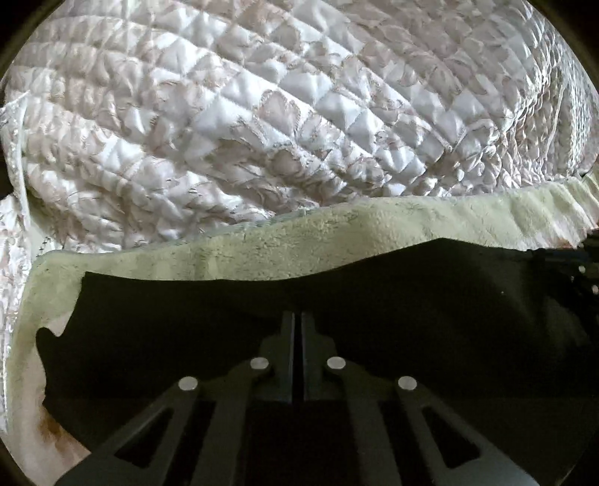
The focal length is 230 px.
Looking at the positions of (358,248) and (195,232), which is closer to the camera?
(358,248)

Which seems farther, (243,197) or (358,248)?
(243,197)

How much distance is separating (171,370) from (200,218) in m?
0.132

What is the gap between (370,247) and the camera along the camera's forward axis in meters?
0.140

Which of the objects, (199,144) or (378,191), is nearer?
(199,144)

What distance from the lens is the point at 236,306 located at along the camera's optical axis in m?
0.128

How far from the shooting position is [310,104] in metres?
0.152

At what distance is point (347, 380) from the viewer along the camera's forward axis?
69 mm

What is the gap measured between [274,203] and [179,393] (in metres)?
0.166

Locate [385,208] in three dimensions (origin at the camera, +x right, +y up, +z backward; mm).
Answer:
(66, 36, -159)

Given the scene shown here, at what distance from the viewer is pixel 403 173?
0.638ft

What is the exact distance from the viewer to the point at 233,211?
193 millimetres

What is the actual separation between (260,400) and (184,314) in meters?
0.081

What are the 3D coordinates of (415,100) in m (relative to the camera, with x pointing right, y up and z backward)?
(0.110, 0.144, -0.154)

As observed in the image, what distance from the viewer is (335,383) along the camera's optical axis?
7.1 cm

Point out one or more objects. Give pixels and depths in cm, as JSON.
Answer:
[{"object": "bulky white quilted comforter", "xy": [281, 111], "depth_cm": 15.2}, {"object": "black pants", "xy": [187, 318], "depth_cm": 12.1}]

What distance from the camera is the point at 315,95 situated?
149mm

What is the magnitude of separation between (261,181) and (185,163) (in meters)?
0.066
